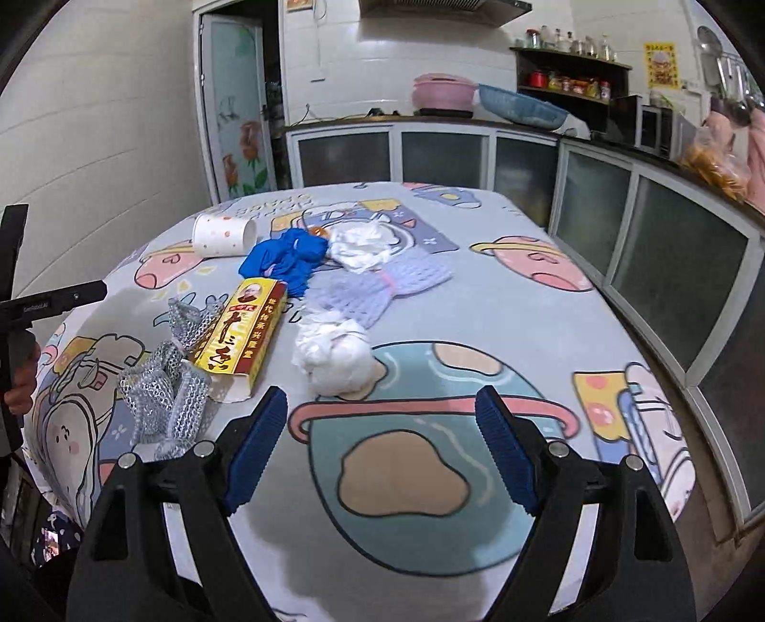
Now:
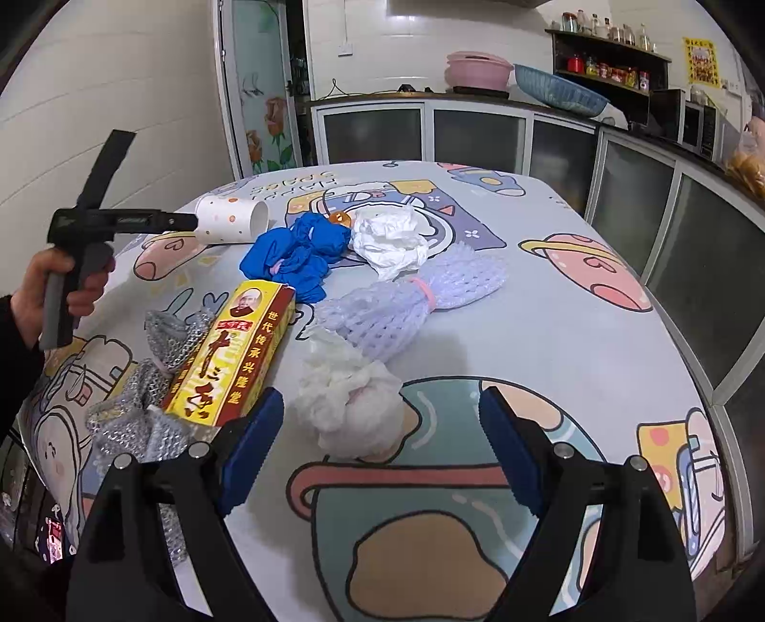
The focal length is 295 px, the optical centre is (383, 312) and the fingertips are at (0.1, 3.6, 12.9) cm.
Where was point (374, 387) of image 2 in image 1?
[350, 336]
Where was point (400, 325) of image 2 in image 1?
[369, 305]
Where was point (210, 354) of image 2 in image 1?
[226, 327]
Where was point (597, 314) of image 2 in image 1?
[537, 295]
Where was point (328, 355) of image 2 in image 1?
[316, 319]
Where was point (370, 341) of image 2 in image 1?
[346, 315]
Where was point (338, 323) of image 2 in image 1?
[322, 302]
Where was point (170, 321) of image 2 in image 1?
[188, 308]
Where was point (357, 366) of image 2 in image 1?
[337, 323]
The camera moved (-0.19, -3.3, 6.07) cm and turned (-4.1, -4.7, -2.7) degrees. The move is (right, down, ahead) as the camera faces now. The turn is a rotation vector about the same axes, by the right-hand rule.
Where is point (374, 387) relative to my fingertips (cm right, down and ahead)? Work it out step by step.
Same point in image 1: (350, 336)
Lens distortion: small
Corrected for the turn = (350, 336) rotated by (4.1, 4.7, 2.7) degrees = (374, 314)
Shift in y = 314 - 387 = -73 px
Pixels from centre = 314 - 312 = 2 px
Depth = (focal length · move down - pixels from centre · move ahead) / shift = (295 · (-3.3) - 2 · 6.07) / (-73) = (-973.5 - 12.14) / (-73) = -985.64 / (-73) = 13.5 cm
Right of the camera = (x - centre x) · depth / focal length = (374 - 383) · 13.5 / 295 = -0.4 cm
Down from the camera = (y - centre y) · depth / focal length = (387 - 312) · 13.5 / 295 = 3.4 cm
Offset = (right, down, depth) - fingertips = (-0.4, 3.4, 13.5) - (0.1, 3.6, 12.9) = (-0.5, -0.2, 0.6) cm
Between the fingers? maybe
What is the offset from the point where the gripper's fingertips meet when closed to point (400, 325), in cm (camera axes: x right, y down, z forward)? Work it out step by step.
Same point in image 1: (369, 305)
Lens distortion: small
Corrected for the turn = (369, 305) rotated by (4.1, 4.7, 2.7) degrees = (394, 284)
Shift in y = 284 - 325 = -41 px
Pixels from centre = 284 - 312 = -28 px
Depth = (focal length · move down - pixels from centre · move ahead) / shift = (295 · (-3.3) - (-28) · 6.07) / (-41) = (-973.5 - (-169.96)) / (-41) = -803.54 / (-41) = 19.6 cm
Right of the camera = (x - centre x) · depth / focal length = (400 - 383) · 19.6 / 295 = 1.1 cm
Down from the camera = (y - centre y) · depth / focal length = (325 - 312) · 19.6 / 295 = 0.9 cm
Offset = (right, down, depth) - fingertips = (1.1, 0.9, 19.6) - (0.1, 3.6, 12.9) = (1.0, -2.7, 6.7) cm
Between the fingers? no
